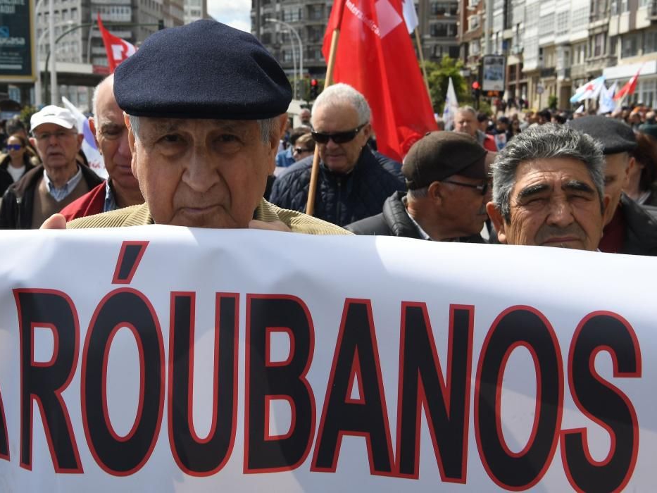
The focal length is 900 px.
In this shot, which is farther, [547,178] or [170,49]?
[547,178]

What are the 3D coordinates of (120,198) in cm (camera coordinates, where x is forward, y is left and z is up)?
(388, 90, 21)

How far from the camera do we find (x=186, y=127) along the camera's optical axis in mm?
1866

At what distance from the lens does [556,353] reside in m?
1.75

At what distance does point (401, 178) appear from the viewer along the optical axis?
5.39 metres

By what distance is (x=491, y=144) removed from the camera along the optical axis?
37.3 feet

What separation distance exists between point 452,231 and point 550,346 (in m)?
2.43

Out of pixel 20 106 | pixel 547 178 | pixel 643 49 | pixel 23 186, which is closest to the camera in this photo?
pixel 547 178

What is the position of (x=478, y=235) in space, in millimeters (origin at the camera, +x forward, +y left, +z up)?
(4273, -715, 52)

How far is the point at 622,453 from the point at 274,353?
0.70 metres

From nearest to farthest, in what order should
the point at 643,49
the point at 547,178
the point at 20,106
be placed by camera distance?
1. the point at 547,178
2. the point at 20,106
3. the point at 643,49

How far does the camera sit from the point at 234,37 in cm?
193

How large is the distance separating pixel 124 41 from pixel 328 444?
10.7 meters

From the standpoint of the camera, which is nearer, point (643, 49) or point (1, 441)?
point (1, 441)

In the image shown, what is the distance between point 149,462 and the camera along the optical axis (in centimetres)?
175

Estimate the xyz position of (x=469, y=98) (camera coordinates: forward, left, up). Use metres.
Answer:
(65.18, -10.23, 10.77)

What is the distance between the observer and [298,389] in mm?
1778

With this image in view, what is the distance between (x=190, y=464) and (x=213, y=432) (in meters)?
0.07

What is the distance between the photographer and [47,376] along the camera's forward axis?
1807 millimetres

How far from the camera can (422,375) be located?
177cm

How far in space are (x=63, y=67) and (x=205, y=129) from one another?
2262 inches

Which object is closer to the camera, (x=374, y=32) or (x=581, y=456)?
(x=581, y=456)

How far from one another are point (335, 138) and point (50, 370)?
3716 mm
